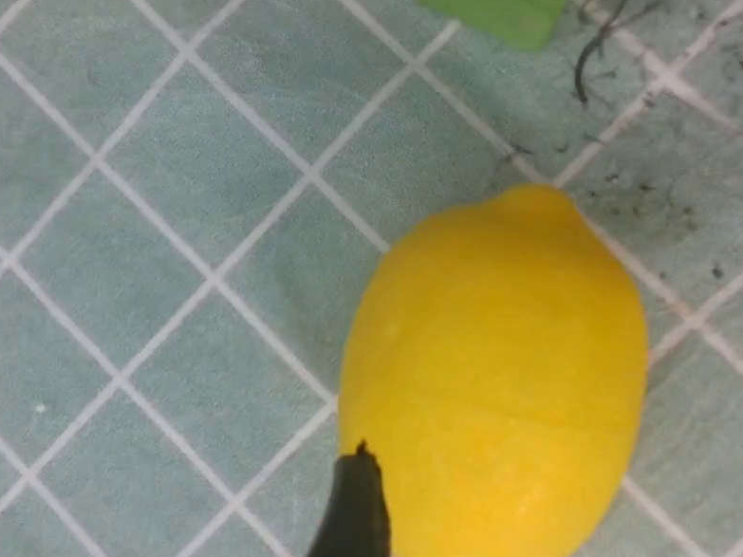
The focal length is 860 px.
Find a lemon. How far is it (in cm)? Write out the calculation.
Location: (494, 386)
Edges: (416, 227), (578, 548)
Size in pixels = sqrt((578 - 416)^2 + (548 - 227)^2) = 360 px
Actual size: about 7.5 cm
Depth = focal length * actual size / size in pixels = 860 * 7.5 / 360 = 17.9 cm
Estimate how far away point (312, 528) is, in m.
0.235
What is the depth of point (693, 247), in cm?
21.5
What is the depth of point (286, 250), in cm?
23.7
